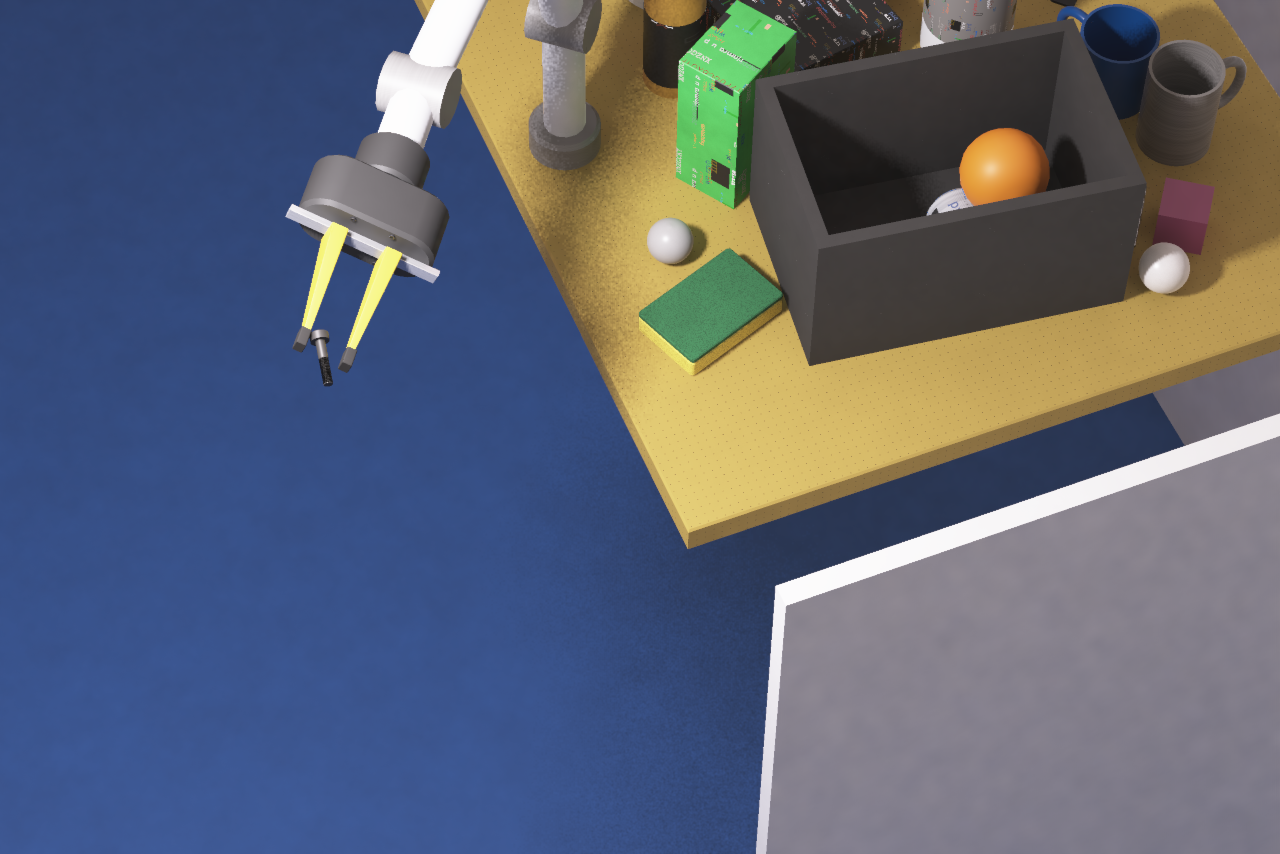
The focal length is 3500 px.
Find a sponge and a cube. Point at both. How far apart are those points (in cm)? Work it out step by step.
Sponge: at (710, 311), depth ≈ 316.7 cm
Cube: at (1184, 215), depth ≈ 321.1 cm
Offset in the image plane ≈ 44.5 cm
Depth offset = 321.1 - 316.7 = 4.4 cm
Distance = sqrt(offset in the image plane^2 + depth offset^2) = sqrt(44.5^2 + 4.4^2) = 44.7 cm
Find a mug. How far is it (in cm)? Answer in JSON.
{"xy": [1118, 50], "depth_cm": 336.2}
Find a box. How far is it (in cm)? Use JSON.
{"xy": [726, 99], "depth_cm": 315.3}
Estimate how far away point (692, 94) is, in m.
3.180
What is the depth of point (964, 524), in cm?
282.9
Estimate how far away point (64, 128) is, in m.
4.537
